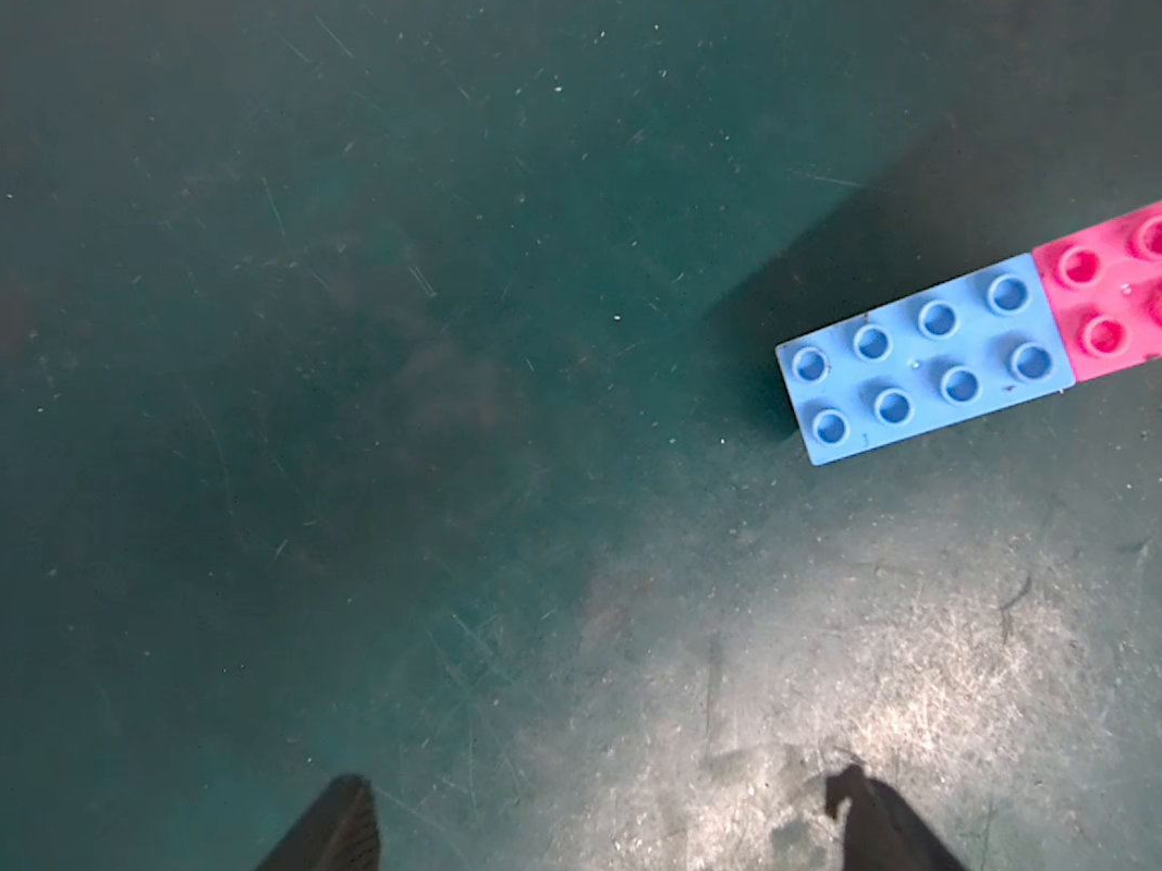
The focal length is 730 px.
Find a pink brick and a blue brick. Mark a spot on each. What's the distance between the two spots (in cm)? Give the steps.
Pink brick: at (1135, 310), depth ~ 16.5 cm
Blue brick: at (946, 356), depth ~ 17.0 cm
Gap in the image plane ~ 4.1 cm
Depth gap = 17.0 - 16.5 = 0.5 cm
Distance = sqrt(gap in the image plane**2 + depth gap**2) = sqrt(4.1**2 + 0.5**2) = 4.1 cm
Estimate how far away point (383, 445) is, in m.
0.209
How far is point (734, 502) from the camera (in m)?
0.215
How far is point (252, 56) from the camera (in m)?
0.219
